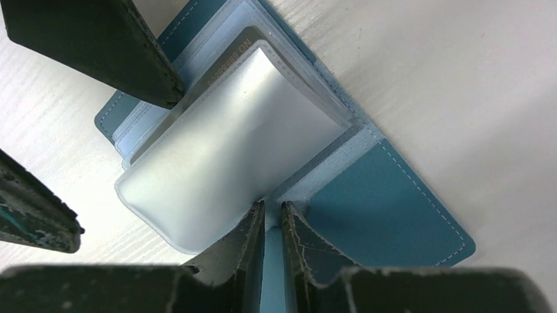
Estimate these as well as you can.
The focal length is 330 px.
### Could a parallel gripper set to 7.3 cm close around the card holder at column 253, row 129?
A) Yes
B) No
A) Yes

